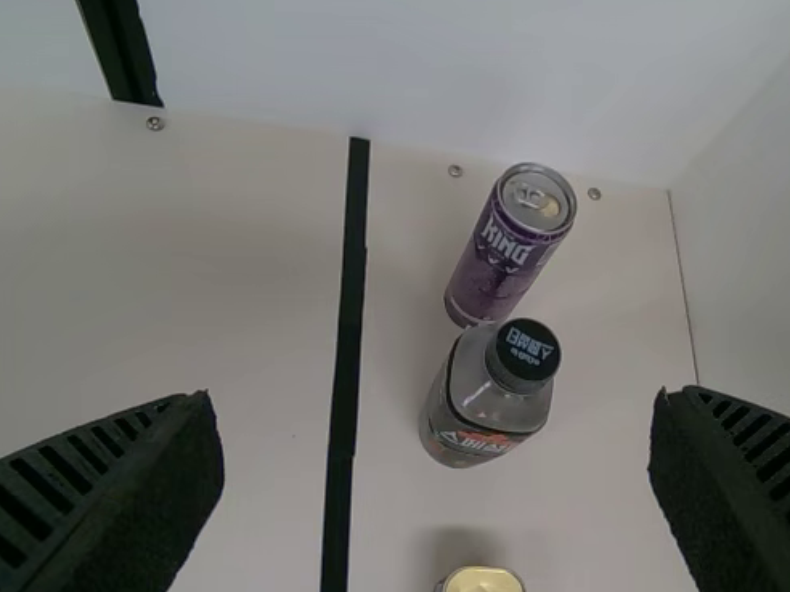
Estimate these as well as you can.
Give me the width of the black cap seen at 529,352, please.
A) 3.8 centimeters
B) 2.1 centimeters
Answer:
A) 3.8 centimeters
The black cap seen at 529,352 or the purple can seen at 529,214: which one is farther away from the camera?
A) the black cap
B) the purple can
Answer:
B) the purple can
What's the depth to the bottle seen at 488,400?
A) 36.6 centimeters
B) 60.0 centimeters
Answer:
A) 36.6 centimeters
